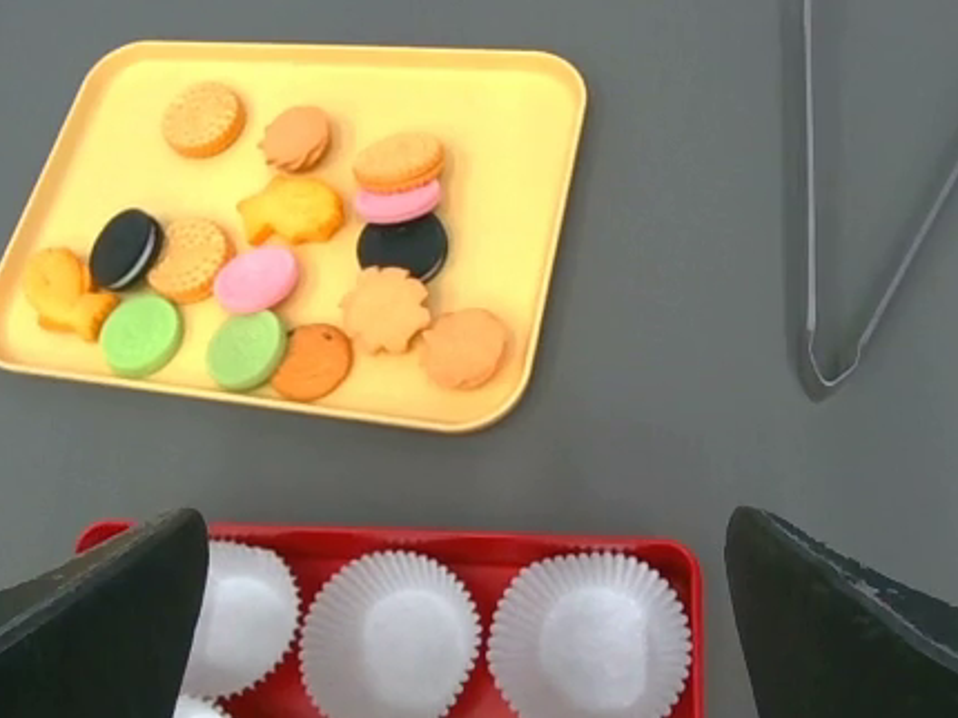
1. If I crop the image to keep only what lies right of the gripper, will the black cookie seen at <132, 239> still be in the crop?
no
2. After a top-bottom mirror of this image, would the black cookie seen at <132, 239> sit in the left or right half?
left
